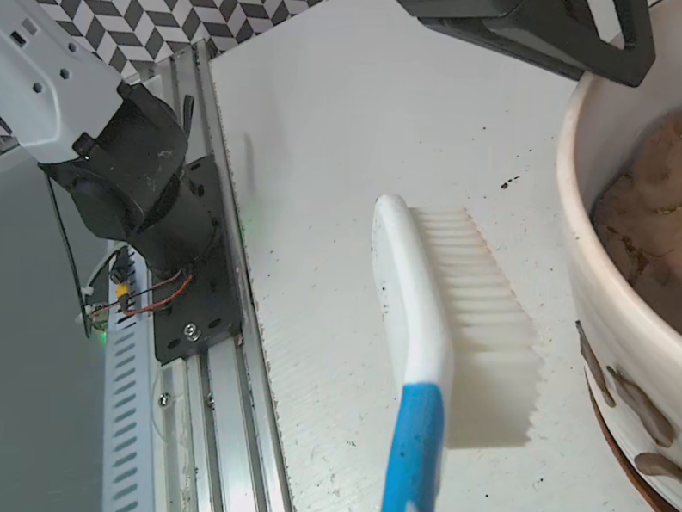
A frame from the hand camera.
### The white brush at [462, 304] from the spot at [76, 248], distance (centimeters)?
Around 49.0 cm

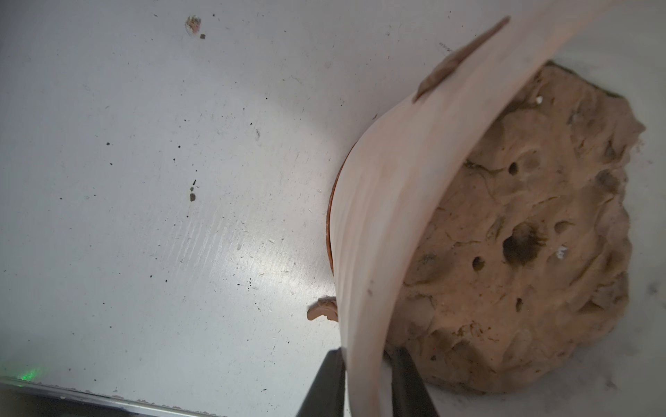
### The spot at [319, 198] from the loose mud flake at [323, 310], distance (centimeters)?
Around 10.3 cm

